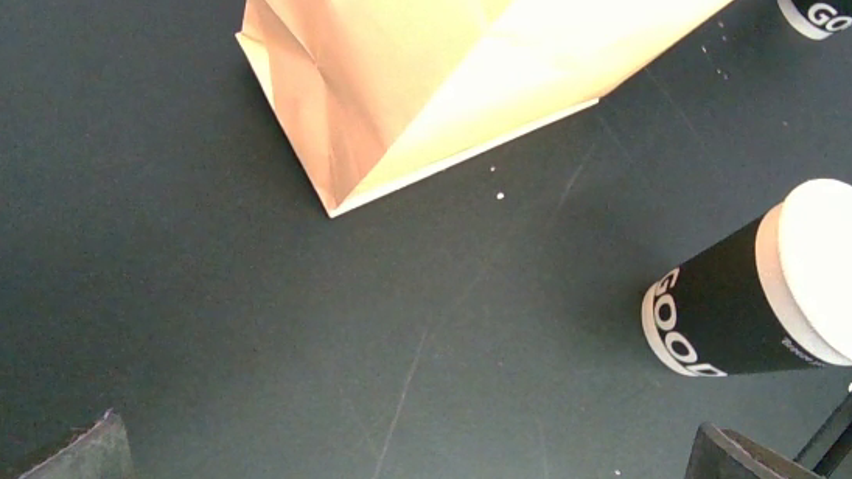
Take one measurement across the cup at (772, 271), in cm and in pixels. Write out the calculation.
Real size ≈ 7.6 cm
Opposite edges: (770, 210), (776, 369)
Apparent size = √((776 − 770)² + (369 − 210)²) = 159 px
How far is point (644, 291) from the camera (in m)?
0.365
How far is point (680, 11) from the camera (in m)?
0.251
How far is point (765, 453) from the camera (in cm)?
8.0
